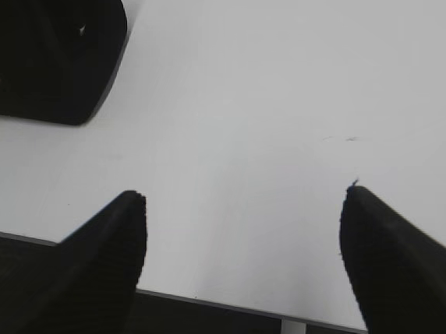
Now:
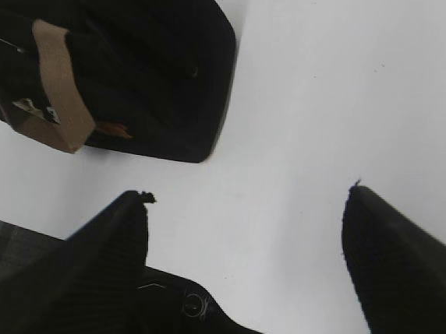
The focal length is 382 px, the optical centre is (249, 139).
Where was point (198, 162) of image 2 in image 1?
[75, 125]
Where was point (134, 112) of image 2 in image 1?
[10, 35]
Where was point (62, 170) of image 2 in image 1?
out of view
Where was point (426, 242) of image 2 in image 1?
on the gripper
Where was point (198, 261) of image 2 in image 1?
[63, 222]
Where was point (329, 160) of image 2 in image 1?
[214, 126]
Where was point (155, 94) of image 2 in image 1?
[37, 20]
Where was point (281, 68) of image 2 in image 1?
[171, 52]
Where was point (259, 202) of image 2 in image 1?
[141, 162]
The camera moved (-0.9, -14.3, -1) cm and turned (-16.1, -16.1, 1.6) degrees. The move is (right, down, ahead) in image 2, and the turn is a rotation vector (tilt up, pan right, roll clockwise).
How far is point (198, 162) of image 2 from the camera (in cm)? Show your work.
Match in image 1: (75, 125)
Lens distortion: small
With the camera's turn undone = (75, 125) rotated by (16.1, 16.1, -1.6) degrees = (186, 22)
Disparity in y = 22 − 162 = -140 px
Pixels from centre = 22 − 139 = -117 px
Depth = (focal length × move down − pixels from centre × move ahead) ÷ disparity = (382 × (-14.3) − (-117) × (-1)) ÷ (-140) = (-5462.6 − 117) ÷ (-140) = -5579.6 ÷ (-140) = 39.9 cm
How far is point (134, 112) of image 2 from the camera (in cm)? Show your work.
Match in image 1: (10, 35)
Lens distortion: small
With the camera's turn undone = (10, 35) rotated by (16.1, 16.1, -1.6) degrees = (118, -65)
Disparity in y = -65 − 112 = -177 px
Pixels from centre = -65 − 139 = -204 px
Depth = (focal length × move down − pixels from centre × move ahead) ÷ disparity = (382 × (-14.3) − (-204) × (-1)) ÷ (-177) = (-5462.6 − 204) ÷ (-177) = -5666.6 ÷ (-177) = 32.0 cm
